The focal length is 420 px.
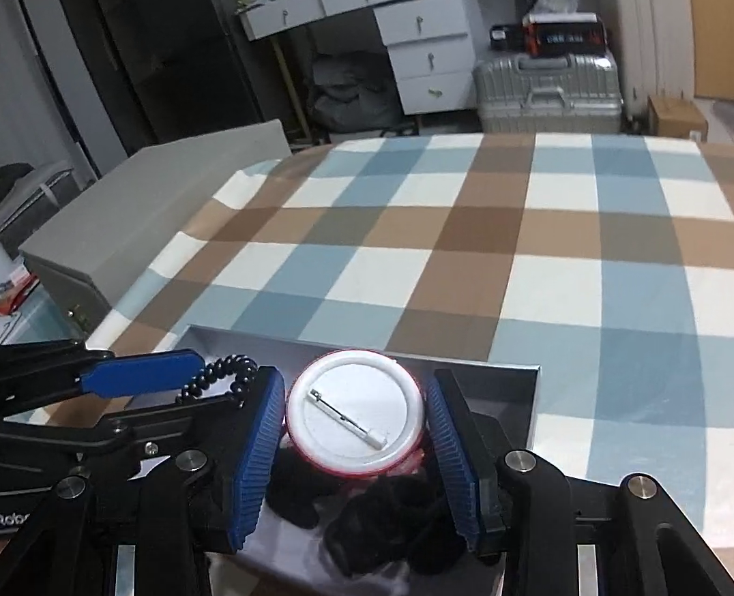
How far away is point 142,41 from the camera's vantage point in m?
1.716

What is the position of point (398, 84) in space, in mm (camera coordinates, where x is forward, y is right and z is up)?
(1507, 130, 838)

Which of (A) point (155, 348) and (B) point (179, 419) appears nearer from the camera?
(B) point (179, 419)

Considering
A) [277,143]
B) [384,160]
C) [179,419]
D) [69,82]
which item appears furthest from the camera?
[69,82]

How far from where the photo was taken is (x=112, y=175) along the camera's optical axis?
669mm

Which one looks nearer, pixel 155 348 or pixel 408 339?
pixel 408 339

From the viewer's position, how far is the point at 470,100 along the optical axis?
1.437 m

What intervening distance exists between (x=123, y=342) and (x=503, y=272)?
32.3 cm

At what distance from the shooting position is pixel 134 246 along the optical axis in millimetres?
401

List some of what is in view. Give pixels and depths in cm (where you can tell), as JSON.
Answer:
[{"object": "box", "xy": [531, 399]}, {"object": "grey panel", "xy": [155, 206], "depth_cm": 44.0}]

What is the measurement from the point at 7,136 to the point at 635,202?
3.519 meters

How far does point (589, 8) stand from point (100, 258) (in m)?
1.971

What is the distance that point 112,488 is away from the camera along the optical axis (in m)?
0.068

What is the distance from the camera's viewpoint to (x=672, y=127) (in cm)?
91.6

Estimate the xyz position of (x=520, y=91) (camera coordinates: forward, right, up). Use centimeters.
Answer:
(111.5, 47.5, 62.3)

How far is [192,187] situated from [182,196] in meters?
0.019

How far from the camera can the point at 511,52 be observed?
111.2 centimetres

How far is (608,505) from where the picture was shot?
0.067 meters
